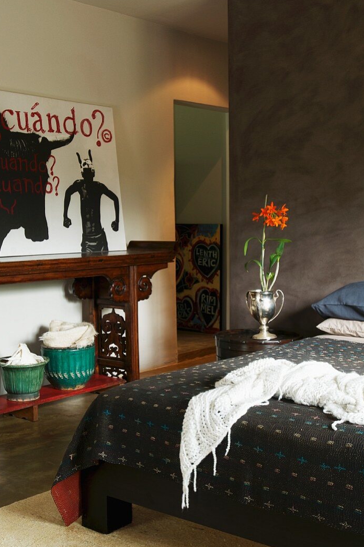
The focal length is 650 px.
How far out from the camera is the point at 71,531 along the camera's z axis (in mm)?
2231

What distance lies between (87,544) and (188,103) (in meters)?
3.71

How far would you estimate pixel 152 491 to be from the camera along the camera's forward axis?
203cm

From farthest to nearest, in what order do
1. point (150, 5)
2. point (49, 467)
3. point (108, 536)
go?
point (150, 5) → point (49, 467) → point (108, 536)

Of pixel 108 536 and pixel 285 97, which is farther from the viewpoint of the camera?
pixel 285 97

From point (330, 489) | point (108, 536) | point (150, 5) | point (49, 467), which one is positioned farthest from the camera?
point (150, 5)

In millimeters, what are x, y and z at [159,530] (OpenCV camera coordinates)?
(-76, 878, 2233)

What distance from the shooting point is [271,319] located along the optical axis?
138 inches

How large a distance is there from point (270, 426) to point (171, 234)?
3.36 meters

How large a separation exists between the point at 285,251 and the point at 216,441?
7.11 feet

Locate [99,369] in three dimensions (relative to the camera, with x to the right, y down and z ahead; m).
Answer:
(-0.53, 0.62, 4.24)

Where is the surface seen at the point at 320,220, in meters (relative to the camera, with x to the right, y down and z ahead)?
(0.78, -0.30, 3.68)

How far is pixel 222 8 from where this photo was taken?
4.41m

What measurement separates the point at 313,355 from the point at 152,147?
260cm

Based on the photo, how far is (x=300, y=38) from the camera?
12.1 feet

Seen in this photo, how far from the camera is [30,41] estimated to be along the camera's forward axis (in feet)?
13.1

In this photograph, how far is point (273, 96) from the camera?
3822 millimetres

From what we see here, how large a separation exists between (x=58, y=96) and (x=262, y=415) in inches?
118

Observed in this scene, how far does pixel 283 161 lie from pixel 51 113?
1.48m

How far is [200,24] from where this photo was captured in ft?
15.7

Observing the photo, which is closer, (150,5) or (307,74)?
(307,74)

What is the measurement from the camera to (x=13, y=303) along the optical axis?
3.95 meters
